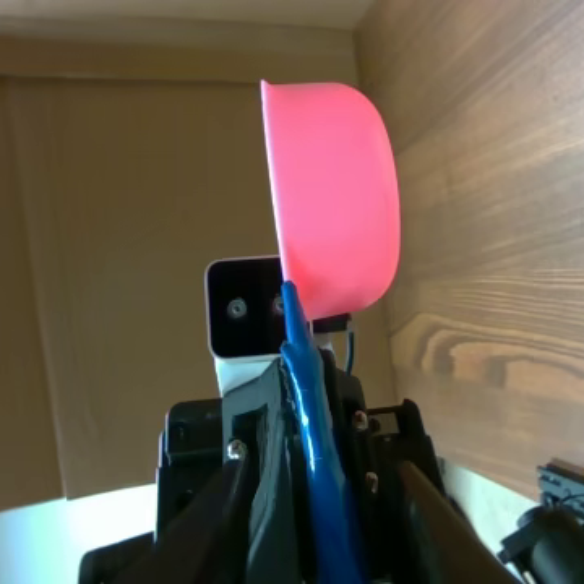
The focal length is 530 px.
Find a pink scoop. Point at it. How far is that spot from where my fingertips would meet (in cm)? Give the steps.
Where the fingertips would meet: pixel (319, 484), depth ≈ 9.5 cm
Pink scoop: pixel (331, 161), depth ≈ 13.2 cm
Ahead = object depth - fingertip depth = 13.2 - 9.5 = 3.7 cm
Right of the fingertips ≈ 0.3 cm
Down from the fingertips ≈ -6.7 cm
Distance = sqrt(ahead^2 + right^2 + down^2) = sqrt(3.7^2 + 0.3^2 + (-6.7)^2) = 7.7 cm
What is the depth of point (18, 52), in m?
0.837
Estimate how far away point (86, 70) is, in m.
0.870
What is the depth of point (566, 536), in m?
0.435
